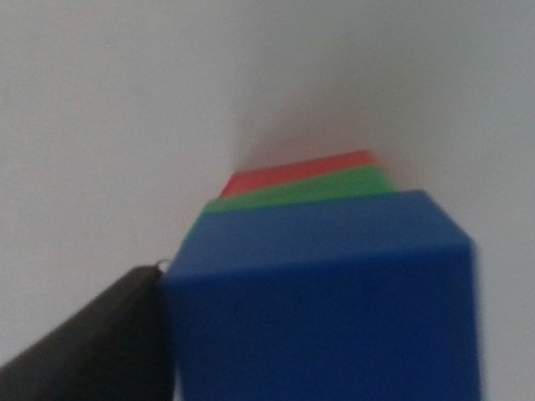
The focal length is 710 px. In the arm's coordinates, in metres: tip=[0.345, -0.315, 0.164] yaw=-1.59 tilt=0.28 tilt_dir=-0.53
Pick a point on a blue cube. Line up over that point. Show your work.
Blue cube: pixel (325, 309)
Where the gripper would land: (380, 301)
Error right in the image ≈ -0.010 m
Error up in the image ≈ -0.001 m
Image right, in the arm's axes = (cos(yaw), sin(yaw)) = (cos(-1.59), sin(-1.59)) = (-0.019, -1.000)
Image up, in the arm's axes = (-sin(yaw), cos(yaw)) = (1.000, -0.019)
Move = error right × image right + error up × image up = -0.010 × (-0.019, -1.000) + (-0.001) × (1.000, -0.019) = (-0.001, 0.010) m
Target = tip + move = (0.345, -0.315) + (-0.001, 0.010) = (0.344, -0.305) m
Length of the move = √((-0.001)² + 0.010²) = 0.010 m
Already lined up (within 0.02 m)? 0.010 < 0.02, so yes
